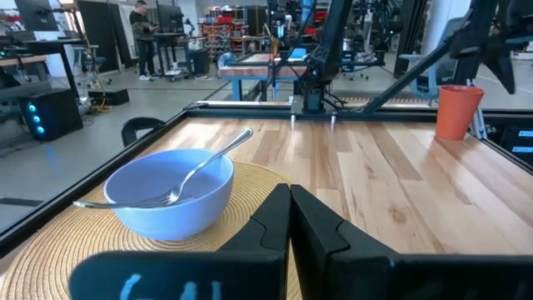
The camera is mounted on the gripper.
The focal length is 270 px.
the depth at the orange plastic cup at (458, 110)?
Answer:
The camera is 607 millimeters from the orange plastic cup at (458, 110).
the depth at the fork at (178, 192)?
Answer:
The camera is 381 millimeters from the fork at (178, 192).
